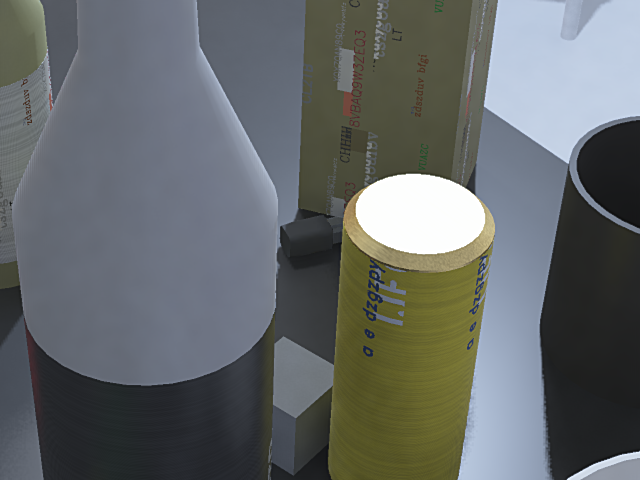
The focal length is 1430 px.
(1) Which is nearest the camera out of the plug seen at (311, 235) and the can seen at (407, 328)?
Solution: can
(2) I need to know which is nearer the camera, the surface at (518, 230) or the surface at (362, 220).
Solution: surface at (362, 220)
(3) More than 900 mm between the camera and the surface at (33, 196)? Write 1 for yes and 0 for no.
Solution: 0
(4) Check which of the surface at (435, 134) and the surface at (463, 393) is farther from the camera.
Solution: surface at (435, 134)
